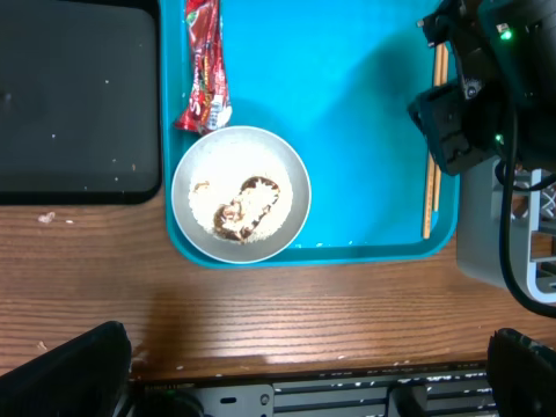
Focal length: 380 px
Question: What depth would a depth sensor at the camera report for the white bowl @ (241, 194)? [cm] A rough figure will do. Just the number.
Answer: 35

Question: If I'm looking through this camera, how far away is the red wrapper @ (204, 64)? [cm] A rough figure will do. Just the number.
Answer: 32

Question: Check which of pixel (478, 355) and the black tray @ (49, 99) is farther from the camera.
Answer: pixel (478, 355)

